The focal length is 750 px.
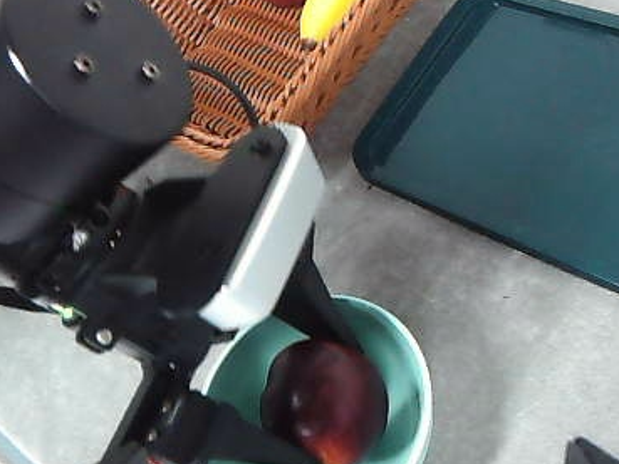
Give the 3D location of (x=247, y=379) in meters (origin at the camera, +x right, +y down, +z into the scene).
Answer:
(-0.032, 0.076, 0.388)

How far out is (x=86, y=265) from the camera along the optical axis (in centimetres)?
26.5

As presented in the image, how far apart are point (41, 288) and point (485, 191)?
0.854 ft

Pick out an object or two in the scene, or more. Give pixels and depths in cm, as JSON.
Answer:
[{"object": "bowl", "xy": [401, 439], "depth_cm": 35.3}]

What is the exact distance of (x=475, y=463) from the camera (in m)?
0.363

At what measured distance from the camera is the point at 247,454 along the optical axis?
297 mm

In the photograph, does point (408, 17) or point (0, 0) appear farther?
point (408, 17)

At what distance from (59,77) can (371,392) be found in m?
0.197

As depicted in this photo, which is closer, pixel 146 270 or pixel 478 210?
pixel 146 270

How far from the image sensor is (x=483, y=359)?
38.8 centimetres

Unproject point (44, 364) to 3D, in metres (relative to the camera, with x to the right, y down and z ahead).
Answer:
(-0.171, 0.086, 0.498)

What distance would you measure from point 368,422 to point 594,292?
0.142 m

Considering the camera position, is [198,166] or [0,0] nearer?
[0,0]

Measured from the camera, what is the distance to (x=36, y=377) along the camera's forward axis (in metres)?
0.496

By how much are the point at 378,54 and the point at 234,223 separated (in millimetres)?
307

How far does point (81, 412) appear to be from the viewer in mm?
469

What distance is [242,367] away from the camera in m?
0.386

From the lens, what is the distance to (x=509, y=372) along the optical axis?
0.379 metres
